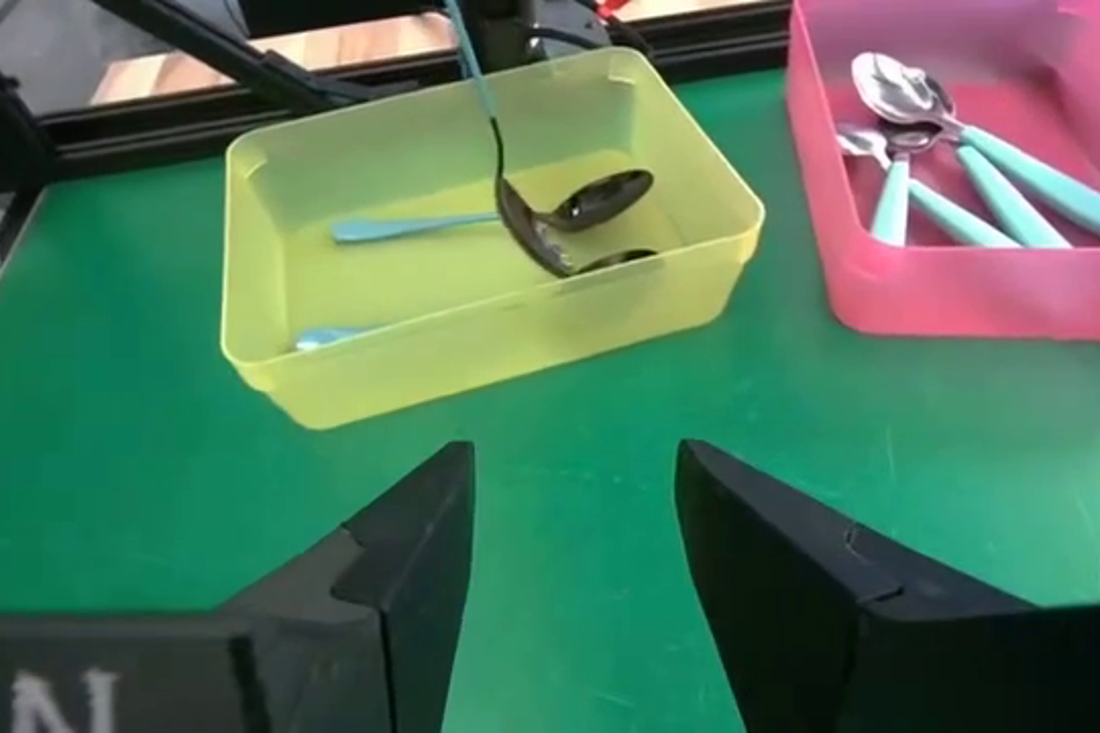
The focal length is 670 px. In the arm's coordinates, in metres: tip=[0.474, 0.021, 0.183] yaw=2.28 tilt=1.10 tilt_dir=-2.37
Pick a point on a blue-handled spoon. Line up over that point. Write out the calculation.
Blue-handled spoon: at (496, 143)
Where the gripper would land: below the image
Gap right in the image: about -0.046 m
Gap up in the image: about 0.321 m
Image right, in the arm's axes = (cos(yaw), sin(yaw)) = (cos(2.28), sin(2.28)) = (-0.651, 0.759)
Image up, in the arm's axes = (-sin(yaw), cos(yaw)) = (-0.759, -0.651)
Move = gap right * image right + gap up * image up = -0.046 * (-0.651, 0.759) + 0.321 * (-0.759, -0.651) = (-0.214, -0.244) m
New position = tip + move = (0.474, 0.021) + (-0.214, -0.244) = (0.260, -0.223) m
Distance to move = sqrt((-0.214)^2 + (-0.244)^2) = 0.325 m
Lined up already (within 0.02 m)? 0.325 >= 0.02, so no
